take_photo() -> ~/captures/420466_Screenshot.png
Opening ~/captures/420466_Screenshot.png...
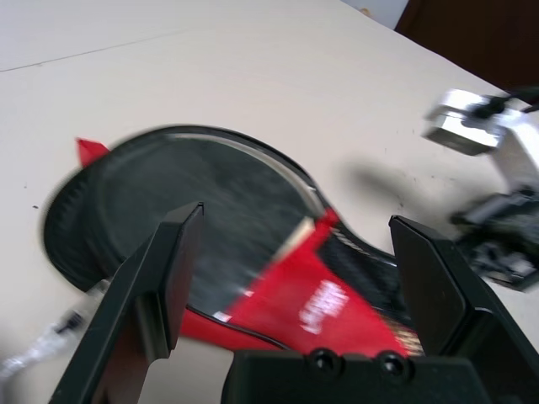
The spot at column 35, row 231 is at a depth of 9.2 inches.
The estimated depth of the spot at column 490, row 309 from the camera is 3.0 inches.
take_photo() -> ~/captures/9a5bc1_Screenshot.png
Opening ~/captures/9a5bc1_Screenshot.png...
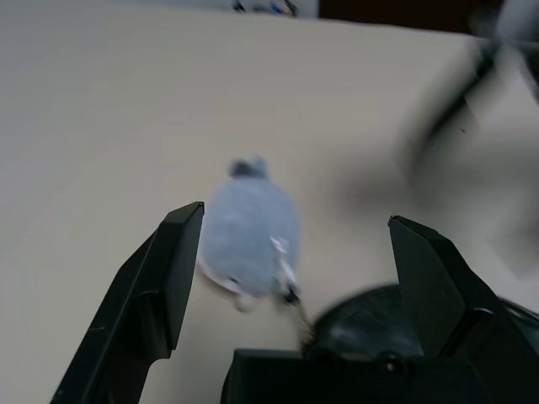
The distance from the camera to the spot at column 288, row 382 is 2.2 inches.
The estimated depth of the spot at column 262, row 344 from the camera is 9.6 inches.
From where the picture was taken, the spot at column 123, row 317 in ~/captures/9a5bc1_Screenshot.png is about 2.8 inches away.
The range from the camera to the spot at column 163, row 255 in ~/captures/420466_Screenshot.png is 3.5 inches.
